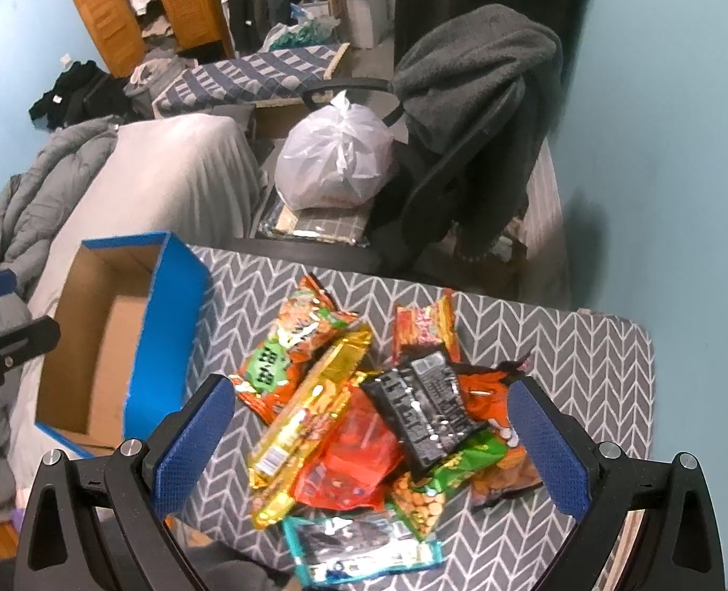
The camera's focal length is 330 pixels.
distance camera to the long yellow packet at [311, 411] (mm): 324
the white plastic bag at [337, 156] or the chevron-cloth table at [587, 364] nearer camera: chevron-cloth table
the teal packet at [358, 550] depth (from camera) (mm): 268
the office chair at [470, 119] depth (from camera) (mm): 361
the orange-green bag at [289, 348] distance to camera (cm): 34
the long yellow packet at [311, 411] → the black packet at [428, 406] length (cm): 12
